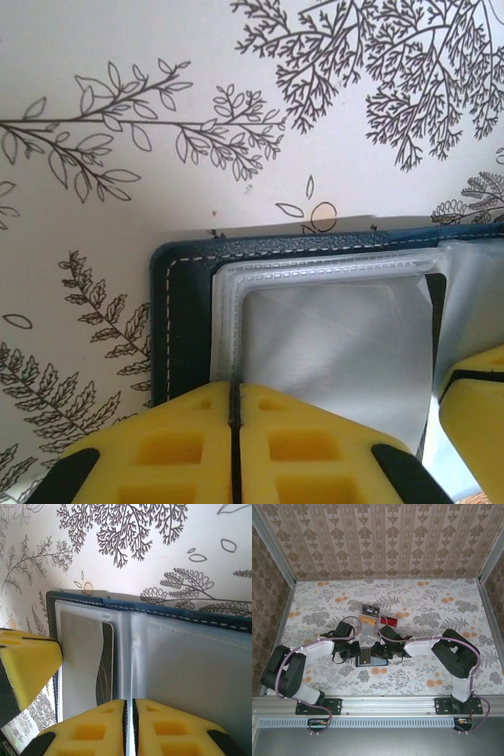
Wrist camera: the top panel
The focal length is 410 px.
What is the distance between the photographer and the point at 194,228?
8.3 centimetres

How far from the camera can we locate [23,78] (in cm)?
6.3

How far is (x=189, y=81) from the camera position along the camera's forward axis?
0.075m

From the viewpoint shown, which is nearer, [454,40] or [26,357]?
[26,357]

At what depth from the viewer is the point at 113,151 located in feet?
0.236

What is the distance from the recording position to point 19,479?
3.20 inches

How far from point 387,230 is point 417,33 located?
0.046 meters

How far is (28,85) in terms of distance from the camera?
0.208 feet

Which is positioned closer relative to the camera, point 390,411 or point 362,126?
point 362,126

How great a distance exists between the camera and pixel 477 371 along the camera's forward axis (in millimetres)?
117

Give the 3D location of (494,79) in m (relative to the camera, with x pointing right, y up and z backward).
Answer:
(0.063, 0.045, -0.109)

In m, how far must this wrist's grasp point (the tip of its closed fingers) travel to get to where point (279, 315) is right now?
0.022

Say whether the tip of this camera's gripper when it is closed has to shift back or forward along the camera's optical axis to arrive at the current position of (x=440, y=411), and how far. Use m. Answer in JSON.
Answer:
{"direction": "forward", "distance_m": 0.027}

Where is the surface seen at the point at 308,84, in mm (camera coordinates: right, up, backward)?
(12, 35, -86)

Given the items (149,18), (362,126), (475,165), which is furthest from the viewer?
(475,165)

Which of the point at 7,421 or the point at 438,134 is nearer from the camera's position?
the point at 7,421

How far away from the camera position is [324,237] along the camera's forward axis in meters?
0.098

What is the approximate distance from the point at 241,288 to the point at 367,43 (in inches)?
2.34

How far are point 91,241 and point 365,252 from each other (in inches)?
2.52

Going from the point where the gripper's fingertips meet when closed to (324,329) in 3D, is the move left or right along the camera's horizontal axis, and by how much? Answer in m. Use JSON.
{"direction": "right", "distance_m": 0.021}

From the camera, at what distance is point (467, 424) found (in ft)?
0.359

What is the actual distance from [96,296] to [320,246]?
5.1 centimetres

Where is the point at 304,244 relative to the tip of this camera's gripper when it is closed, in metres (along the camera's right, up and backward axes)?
(0.016, 0.036, -0.002)

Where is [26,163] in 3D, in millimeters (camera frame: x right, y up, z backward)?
(-38, 15, -66)

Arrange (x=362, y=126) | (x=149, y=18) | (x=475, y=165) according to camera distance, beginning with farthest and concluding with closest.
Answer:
1. (x=475, y=165)
2. (x=362, y=126)
3. (x=149, y=18)

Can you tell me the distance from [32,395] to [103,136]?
0.052 meters
